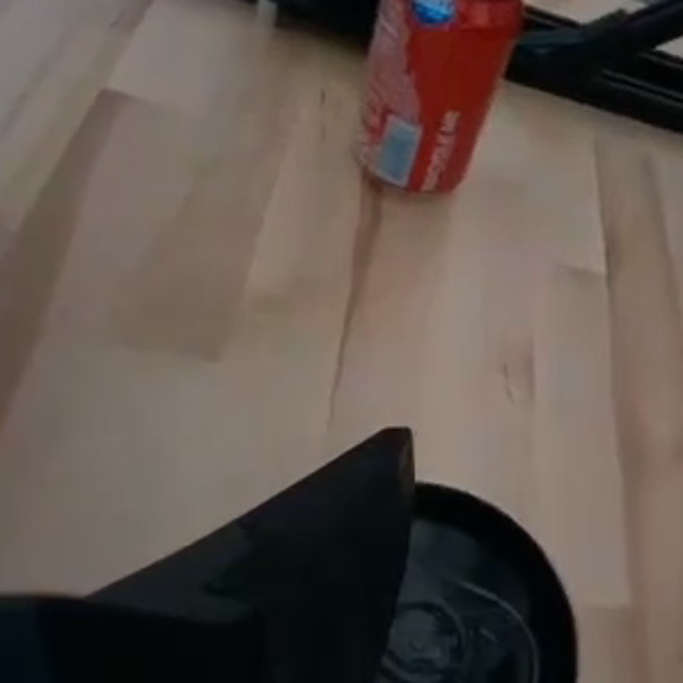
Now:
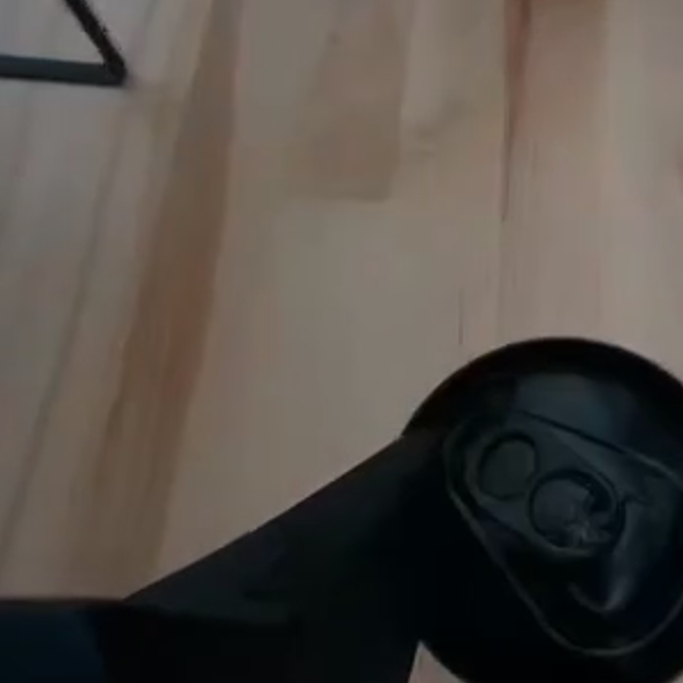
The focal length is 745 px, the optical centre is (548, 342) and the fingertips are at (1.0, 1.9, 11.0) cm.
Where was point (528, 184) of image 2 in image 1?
[361, 365]
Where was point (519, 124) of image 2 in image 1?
[357, 311]
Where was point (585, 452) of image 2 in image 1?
[446, 579]
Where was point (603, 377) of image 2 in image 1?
[450, 525]
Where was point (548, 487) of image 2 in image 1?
[406, 614]
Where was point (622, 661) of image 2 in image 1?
out of view
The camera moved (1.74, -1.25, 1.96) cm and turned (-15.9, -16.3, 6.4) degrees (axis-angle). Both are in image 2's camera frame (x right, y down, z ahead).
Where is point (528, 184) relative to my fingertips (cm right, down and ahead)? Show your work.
Match in image 1: (361, 365)
Lens distortion: small
Corrected for the turn = (361, 365) rotated by (15.9, 16.3, -6.4) degrees = (568, 165)
Disparity in x = 568 - 528 = 40 px
Pixels from centre = 568 - 548 = 20 px
Depth = (focal length * move right - pixels from centre * move ahead) / disparity = (745 * 1.74 - 20 * 1.96) / 40 = (1296.3 - 39.2) / 40 = 1257.1 / 40 = 31.4 cm
Right of the camera = (x - centre x) * depth / focal length = (528 - 548) * 31.4 / 745 = -0.8 cm
Down from the camera = (y - centre y) * depth / focal length = (184 - 342) * 31.4 / 745 = -6.7 cm
From the fingertips = (right, down, depth) - fingertips = (-0.8, -6.7, 31.4) - (1.0, 1.9, 11.0) = (-1.8, -8.6, 20.4) cm
Is that point where the fingertips would close? no
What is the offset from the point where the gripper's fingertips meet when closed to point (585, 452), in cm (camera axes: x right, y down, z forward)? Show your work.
Match in image 1: (446, 579)
Lens distortion: small
Corrected for the turn = (446, 579) rotated by (15.9, 16.3, -6.4) degrees = (675, 362)
Disparity in x = 675 - 585 = 90 px
Pixels from centre = 675 - 548 = 127 px
Depth = (focal length * move right - pixels from centre * move ahead) / disparity = (745 * 1.74 - 127 * 1.96) / 90 = (1296.3 - 248.92) / 90 = 1047.38 / 90 = 11.6 cm
Right of the camera = (x - centre x) * depth / focal length = (585 - 548) * 11.6 / 745 = 0.6 cm
Down from the camera = (y - centre y) * depth / focal length = (452 - 342) * 11.6 / 745 = 1.7 cm
From the fingertips = (right, down, depth) - fingertips = (0.6, 1.7, 11.6) - (1.0, 1.9, 11.0) = (-0.4, -0.2, 0.6) cm
Is that point where the fingertips would close? maybe
